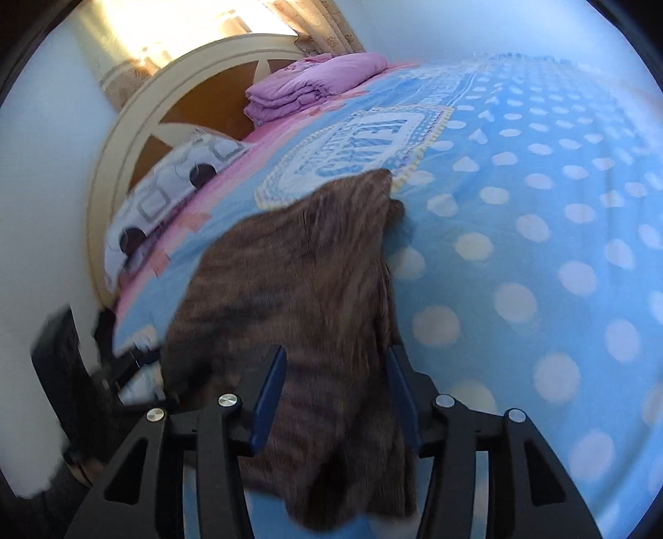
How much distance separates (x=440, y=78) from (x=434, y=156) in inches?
17.68

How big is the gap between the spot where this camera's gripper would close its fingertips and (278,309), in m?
0.054

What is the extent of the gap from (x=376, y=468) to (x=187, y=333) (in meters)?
0.169

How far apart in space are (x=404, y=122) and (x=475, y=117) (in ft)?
0.372

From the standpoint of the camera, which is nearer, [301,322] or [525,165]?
[301,322]

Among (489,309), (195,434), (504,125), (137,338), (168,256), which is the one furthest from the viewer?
(168,256)

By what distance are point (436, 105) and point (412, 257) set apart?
344 mm

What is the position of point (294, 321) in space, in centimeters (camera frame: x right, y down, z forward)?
(-2.4, 2.2, 15.0)

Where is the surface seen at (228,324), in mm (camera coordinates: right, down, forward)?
(-79, 29, 177)

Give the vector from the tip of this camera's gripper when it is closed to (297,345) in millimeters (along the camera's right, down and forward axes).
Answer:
(-22, -3, 9)

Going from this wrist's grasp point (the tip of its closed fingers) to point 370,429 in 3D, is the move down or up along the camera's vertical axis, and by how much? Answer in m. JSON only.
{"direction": "down", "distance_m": 0.031}

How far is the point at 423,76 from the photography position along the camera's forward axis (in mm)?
494

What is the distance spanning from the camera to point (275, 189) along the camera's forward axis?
37.5cm

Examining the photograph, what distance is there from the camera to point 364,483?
9.2cm

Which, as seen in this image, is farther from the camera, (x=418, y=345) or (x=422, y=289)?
(x=422, y=289)

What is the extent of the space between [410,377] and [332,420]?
0.148ft

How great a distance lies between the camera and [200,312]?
186 mm

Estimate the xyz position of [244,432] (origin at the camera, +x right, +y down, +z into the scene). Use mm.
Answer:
(-27, 44, 64)

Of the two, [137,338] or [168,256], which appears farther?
[168,256]

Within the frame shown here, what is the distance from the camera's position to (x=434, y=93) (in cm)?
37.4

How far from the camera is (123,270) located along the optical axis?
52.6 cm

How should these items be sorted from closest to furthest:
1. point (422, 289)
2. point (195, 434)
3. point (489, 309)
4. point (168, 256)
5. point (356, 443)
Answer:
point (195, 434), point (356, 443), point (489, 309), point (422, 289), point (168, 256)

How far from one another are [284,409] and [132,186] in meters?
1.053

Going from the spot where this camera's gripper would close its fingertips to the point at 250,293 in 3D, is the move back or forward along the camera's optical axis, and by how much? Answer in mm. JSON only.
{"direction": "forward", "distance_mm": 52}

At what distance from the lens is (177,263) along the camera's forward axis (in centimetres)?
38.2

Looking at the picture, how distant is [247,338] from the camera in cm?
16.4

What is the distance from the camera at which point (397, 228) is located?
0.205m
